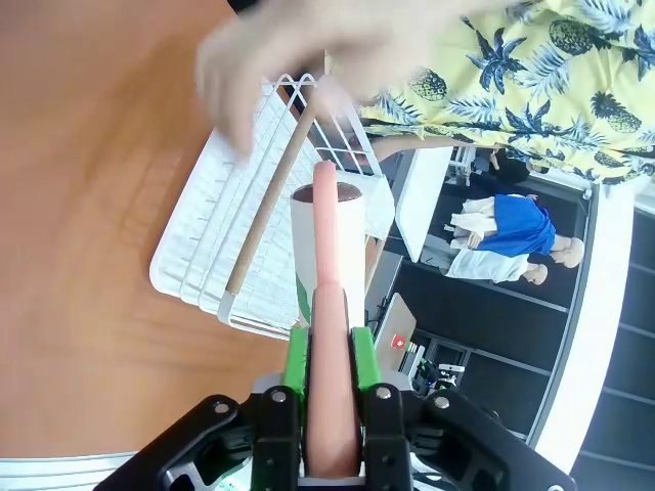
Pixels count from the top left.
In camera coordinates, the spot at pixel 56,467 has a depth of 31 centimeters.
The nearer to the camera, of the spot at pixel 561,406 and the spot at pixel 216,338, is the spot at pixel 216,338.
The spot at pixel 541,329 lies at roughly 412 centimeters from the camera.
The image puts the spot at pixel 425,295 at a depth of 481 centimeters.
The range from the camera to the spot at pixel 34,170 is 24 centimeters.
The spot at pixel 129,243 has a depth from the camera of 37 centimeters.
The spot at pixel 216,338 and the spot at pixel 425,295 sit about 453 centimeters from each other.
